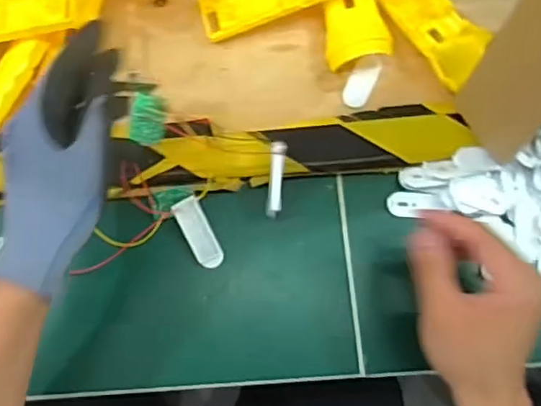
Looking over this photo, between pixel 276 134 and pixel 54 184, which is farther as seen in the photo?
pixel 276 134

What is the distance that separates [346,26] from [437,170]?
0.135m

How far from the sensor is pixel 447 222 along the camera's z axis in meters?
0.398

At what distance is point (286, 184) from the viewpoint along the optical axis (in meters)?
0.471

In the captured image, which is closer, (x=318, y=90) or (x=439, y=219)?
(x=439, y=219)

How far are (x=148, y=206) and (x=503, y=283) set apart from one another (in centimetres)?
25.9

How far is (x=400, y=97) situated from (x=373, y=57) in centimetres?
4.1

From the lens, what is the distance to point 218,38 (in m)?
0.479

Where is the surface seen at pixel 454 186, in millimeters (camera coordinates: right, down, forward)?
(139, -11, 464)

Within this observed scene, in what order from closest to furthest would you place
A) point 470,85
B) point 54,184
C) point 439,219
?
point 54,184 → point 439,219 → point 470,85

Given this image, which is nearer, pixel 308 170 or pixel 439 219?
pixel 439 219

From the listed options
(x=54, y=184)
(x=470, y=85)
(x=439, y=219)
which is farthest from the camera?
(x=470, y=85)

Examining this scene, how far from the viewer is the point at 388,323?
47.7 cm

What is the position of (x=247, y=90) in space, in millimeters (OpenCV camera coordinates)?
(-22, -93, 481)

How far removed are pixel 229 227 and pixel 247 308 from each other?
0.067 m

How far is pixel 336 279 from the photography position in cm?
45.9

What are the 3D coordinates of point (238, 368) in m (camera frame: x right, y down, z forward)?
(-0.027, 0.130, 0.436)

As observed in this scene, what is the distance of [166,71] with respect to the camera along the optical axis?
0.474 m

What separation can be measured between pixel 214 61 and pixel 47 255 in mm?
233

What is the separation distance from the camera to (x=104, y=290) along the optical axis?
44.1 cm

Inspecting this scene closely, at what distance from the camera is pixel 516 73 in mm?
403

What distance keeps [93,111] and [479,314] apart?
276 mm

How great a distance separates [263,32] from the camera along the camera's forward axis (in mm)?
493
